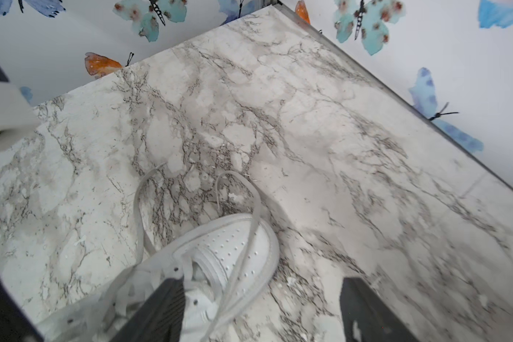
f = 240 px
Which way is the white sneaker from the fingertips, left or right, and how far?
A: 28 mm right
B: 28 mm left
=> B
What's the forward offset of the white sneaker from the fingertips along the tool axis?
A: 429 mm
B: 58 mm
C: 113 mm
D: 220 mm
=> C
